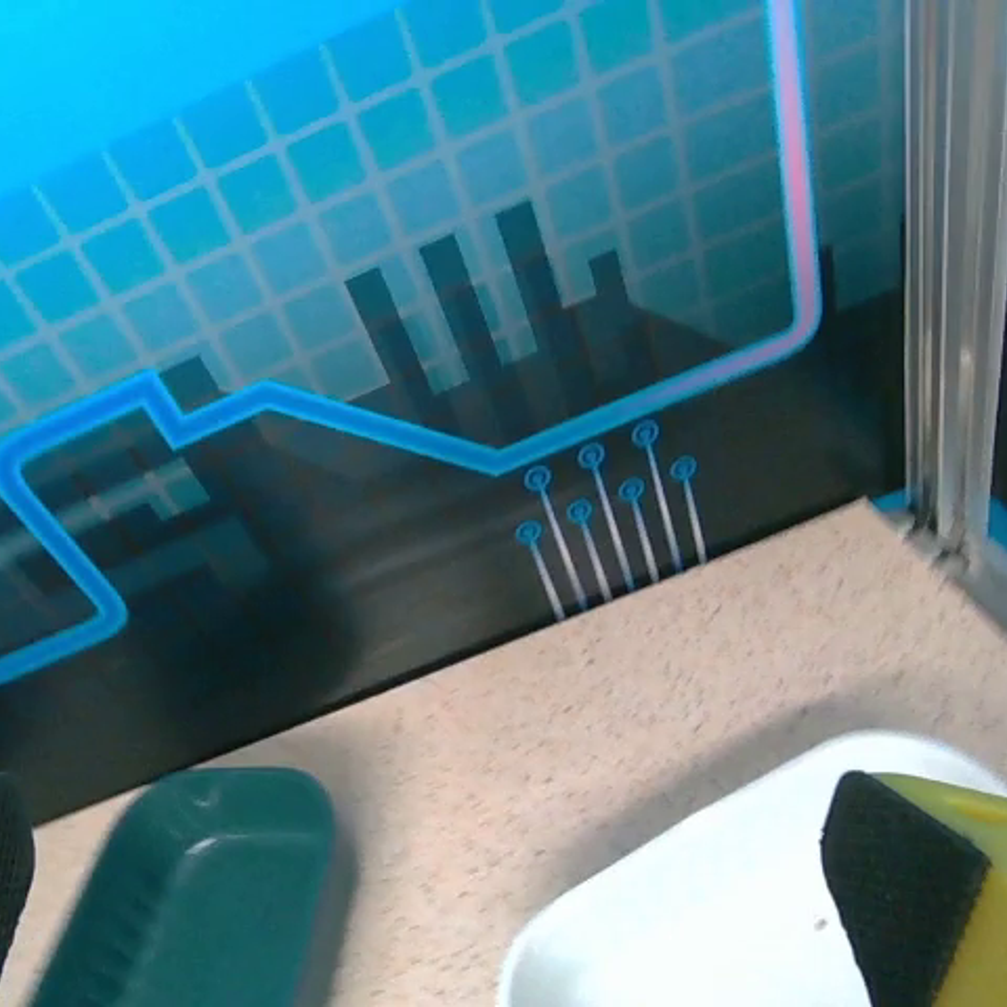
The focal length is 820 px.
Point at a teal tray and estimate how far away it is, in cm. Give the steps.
Pixel: (212, 903)
Edge pixels: (87, 887), (351, 887)
Size in the image = 351 - 87 = 264 px
Real size ~ 16.0 cm
Distance from the camera = focal length * real size / size in the image = 820 * 16.0 / 264 = 49.7 cm
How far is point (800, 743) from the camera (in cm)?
45.8
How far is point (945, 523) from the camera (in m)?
0.528
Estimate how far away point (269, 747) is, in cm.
59.9
